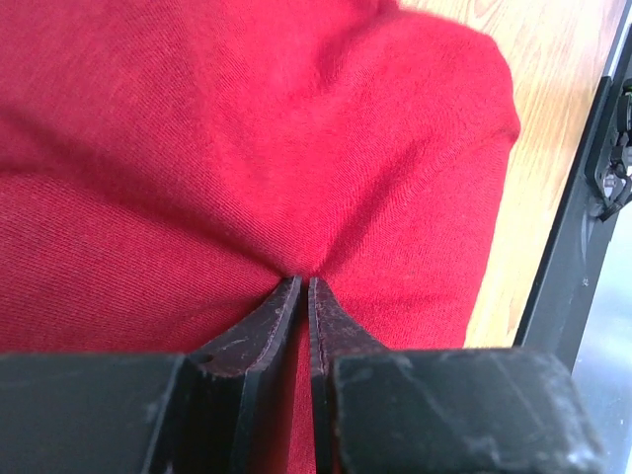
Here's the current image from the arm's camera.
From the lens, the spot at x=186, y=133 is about 101 mm away.
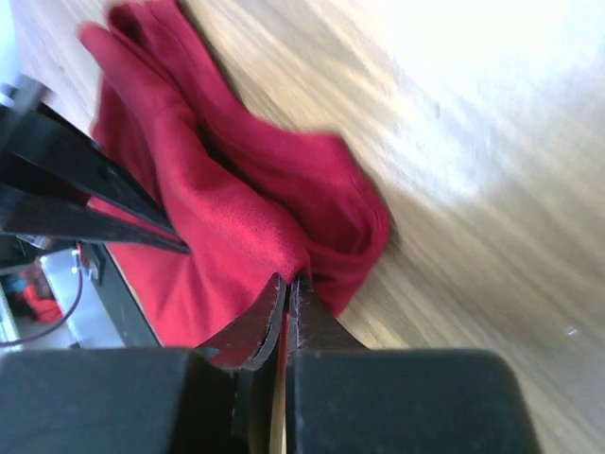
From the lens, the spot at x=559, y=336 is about 122 mm away.
